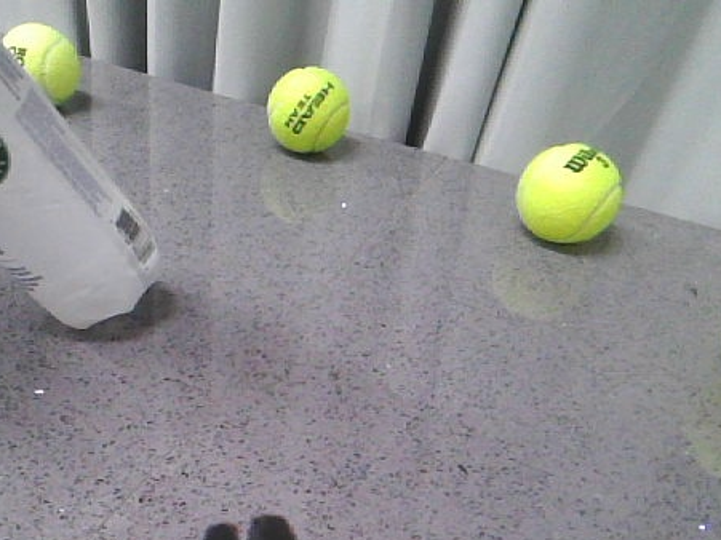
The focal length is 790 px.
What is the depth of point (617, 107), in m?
0.617
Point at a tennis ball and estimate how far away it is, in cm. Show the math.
Position in the image: (568, 187)
Endpoints: (569, 144), (569, 242)
Span in pixels = 242 - 144 = 98 px
True span: about 6.5 cm
Distance from the camera = focal length * true span / span in pixels = 790 * 6.5 / 98 = 52.4 cm
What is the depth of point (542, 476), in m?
0.377
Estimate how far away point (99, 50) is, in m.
0.803
